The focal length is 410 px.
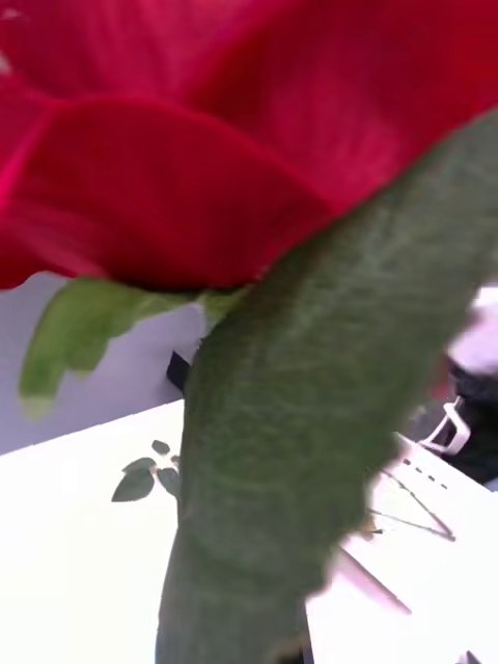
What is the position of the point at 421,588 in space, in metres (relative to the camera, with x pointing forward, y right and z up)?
(0.584, 0.254, -0.373)

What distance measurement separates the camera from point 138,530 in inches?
20.45

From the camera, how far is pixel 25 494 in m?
0.508

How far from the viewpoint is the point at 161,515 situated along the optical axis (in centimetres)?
55.5

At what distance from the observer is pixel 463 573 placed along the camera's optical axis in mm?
666

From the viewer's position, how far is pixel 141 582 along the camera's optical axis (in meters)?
0.456

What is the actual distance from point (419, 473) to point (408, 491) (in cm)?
4.1

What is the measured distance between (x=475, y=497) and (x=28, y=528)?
2.312 feet

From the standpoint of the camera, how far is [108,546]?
483mm

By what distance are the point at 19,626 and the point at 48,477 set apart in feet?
0.635

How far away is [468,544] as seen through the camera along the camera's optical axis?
2.386 feet

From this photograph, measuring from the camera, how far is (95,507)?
20.77 inches

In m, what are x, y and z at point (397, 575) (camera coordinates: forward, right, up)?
(0.588, 0.221, -0.356)

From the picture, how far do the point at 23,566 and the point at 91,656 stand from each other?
0.387 feet

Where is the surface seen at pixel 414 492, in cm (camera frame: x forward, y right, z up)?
(77.7, 32.2, -30.8)

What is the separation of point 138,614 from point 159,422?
35.3 cm

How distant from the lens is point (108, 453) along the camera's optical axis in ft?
2.062
